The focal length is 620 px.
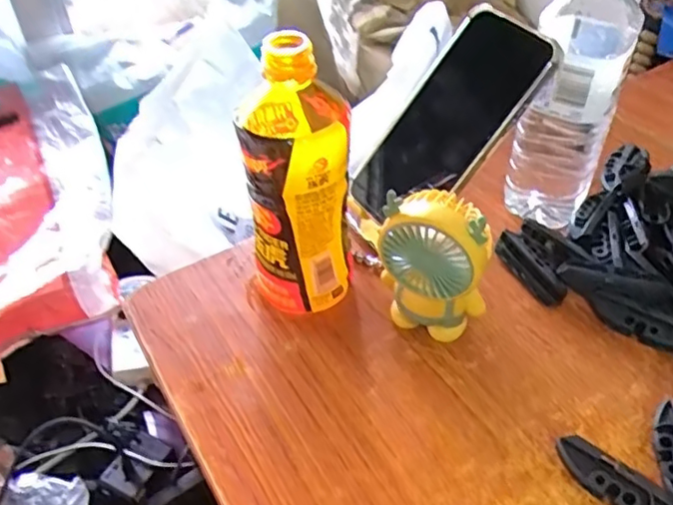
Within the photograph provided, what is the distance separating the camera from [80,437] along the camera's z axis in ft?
2.39

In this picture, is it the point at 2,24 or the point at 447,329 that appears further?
the point at 2,24

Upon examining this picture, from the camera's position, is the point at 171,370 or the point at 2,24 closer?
the point at 171,370

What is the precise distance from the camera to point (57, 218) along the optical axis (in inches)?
32.36

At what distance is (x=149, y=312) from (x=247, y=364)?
86 millimetres

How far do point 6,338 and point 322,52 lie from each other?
873 millimetres

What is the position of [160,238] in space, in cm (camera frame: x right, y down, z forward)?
(-24.2, -2.0, 84.9)

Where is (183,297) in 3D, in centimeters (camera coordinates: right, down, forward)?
(-11.6, 3.4, 46.6)

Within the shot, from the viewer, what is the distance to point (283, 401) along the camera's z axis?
403 millimetres

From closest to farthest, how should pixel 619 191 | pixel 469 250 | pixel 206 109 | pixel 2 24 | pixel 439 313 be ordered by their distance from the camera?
pixel 469 250, pixel 439 313, pixel 619 191, pixel 206 109, pixel 2 24

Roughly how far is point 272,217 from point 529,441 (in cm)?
21.0

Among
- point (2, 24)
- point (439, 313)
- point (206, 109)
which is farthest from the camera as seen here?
point (2, 24)

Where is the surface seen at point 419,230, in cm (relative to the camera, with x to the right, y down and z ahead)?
(4.9, -1.3, 36.6)

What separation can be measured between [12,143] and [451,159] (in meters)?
0.73

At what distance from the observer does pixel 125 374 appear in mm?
782

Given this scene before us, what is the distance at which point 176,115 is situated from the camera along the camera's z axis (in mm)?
775

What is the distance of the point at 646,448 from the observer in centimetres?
37.0

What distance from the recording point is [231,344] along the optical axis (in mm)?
437

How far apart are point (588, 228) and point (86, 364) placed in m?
0.67

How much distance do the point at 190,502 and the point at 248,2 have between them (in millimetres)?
875

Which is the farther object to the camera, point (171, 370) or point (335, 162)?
point (171, 370)

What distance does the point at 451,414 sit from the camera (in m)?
0.39

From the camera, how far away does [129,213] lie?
0.82m
